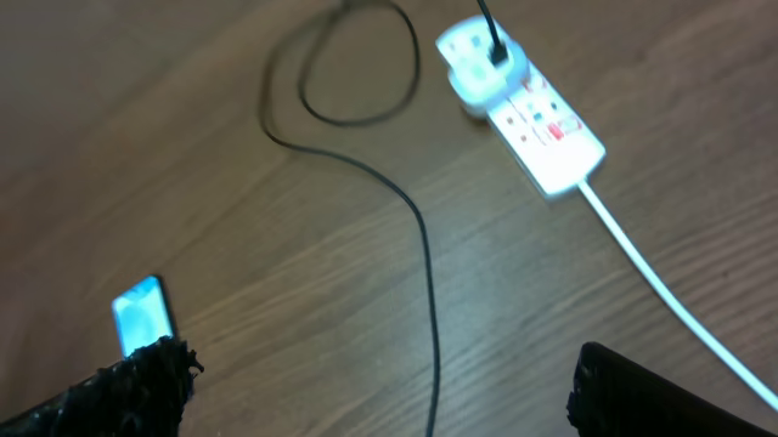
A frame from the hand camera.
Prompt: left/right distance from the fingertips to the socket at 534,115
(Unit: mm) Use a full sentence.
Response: Laterally, the socket at 534,115 lies away from the gripper tips by 136 mm right.

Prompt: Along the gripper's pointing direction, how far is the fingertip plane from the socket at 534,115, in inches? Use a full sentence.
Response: The fingertips would draw level with the socket at 534,115 after a forward move of 11.8 in.

